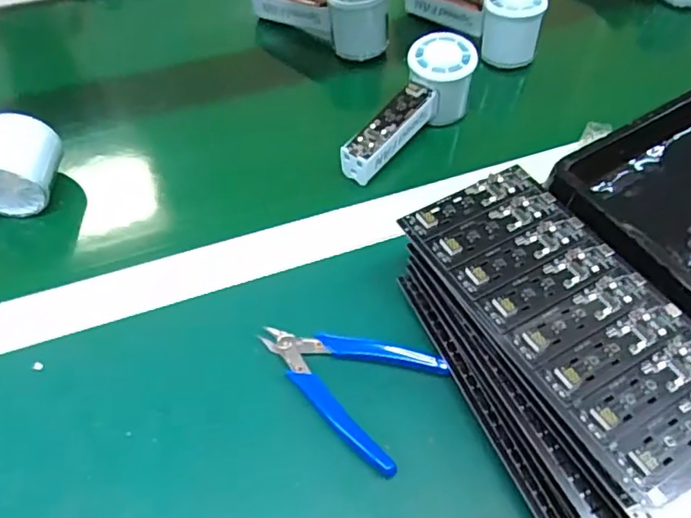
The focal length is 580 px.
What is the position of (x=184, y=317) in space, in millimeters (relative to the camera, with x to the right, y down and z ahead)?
(-109, 40, 397)

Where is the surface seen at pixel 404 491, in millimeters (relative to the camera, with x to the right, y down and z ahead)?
(33, 130, 327)

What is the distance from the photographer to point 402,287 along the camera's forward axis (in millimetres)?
399

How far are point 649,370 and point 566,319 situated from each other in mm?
48

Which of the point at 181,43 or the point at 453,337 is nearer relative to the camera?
the point at 453,337

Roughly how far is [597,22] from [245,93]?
0.440m

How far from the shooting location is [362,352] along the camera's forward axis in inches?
14.81

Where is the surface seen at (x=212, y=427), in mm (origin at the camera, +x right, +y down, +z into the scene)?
(-79, 101, 348)

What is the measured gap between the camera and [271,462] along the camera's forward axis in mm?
336

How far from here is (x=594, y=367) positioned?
307 millimetres

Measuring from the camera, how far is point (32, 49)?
108.1cm

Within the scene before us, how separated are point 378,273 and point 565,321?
0.133 meters

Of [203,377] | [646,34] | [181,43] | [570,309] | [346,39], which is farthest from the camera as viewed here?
[181,43]

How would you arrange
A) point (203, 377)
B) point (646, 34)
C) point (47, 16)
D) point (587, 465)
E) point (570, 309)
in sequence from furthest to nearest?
point (47, 16) → point (646, 34) → point (203, 377) → point (570, 309) → point (587, 465)

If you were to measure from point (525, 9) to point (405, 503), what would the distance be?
17.56 inches

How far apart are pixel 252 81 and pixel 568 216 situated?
1.353ft

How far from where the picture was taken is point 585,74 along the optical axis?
0.745 metres

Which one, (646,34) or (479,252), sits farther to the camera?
(646,34)

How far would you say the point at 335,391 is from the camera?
14.20 inches

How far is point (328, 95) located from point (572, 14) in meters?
0.346

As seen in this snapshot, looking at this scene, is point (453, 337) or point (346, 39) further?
point (346, 39)

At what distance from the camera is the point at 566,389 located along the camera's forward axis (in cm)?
29.8

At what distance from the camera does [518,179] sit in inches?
15.49
